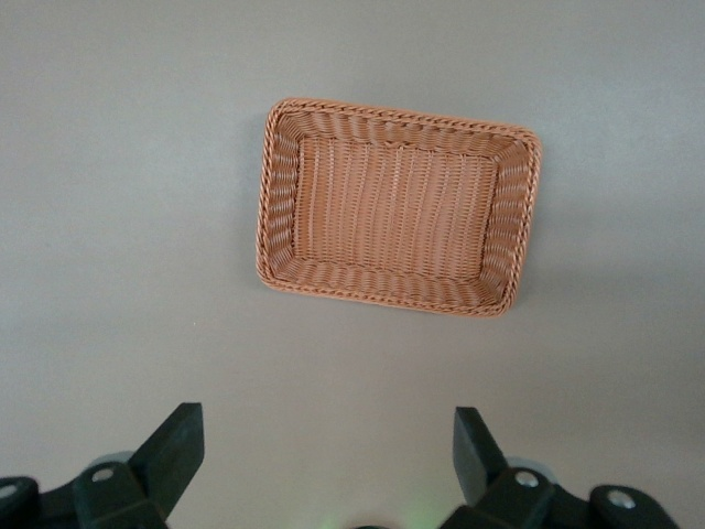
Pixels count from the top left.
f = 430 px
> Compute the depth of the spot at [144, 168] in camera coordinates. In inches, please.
The camera is 23.8 inches from the spot at [144, 168].
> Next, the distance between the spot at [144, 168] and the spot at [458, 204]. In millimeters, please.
Close to 447 millimeters.
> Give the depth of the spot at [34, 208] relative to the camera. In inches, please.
Around 24.5 inches.
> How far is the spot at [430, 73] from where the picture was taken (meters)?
Around 0.565 meters.
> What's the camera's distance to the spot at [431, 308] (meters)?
0.570 meters or so.
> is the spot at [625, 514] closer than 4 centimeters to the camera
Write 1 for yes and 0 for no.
0
